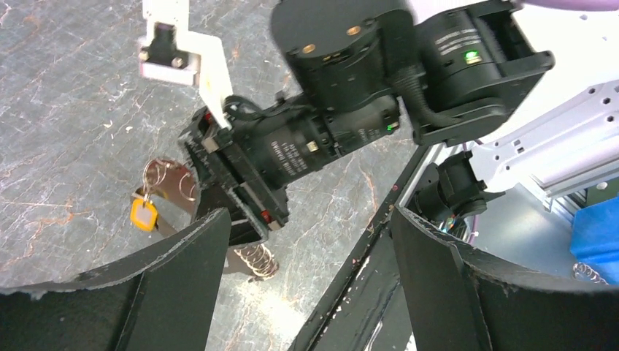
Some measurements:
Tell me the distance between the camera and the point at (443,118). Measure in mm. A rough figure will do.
approx. 191 millimetres
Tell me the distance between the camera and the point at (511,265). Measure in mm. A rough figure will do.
approx. 84 millimetres
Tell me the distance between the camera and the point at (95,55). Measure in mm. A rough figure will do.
approx. 456 millimetres
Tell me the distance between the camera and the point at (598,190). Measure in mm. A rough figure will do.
approx. 742 millimetres
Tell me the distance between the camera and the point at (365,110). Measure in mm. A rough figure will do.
approx. 207 millimetres
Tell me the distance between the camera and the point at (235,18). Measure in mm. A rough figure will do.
approx. 595 millimetres
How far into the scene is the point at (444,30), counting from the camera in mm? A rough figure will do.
approx. 198 millimetres
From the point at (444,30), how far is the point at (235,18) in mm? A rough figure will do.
approx. 505 millimetres
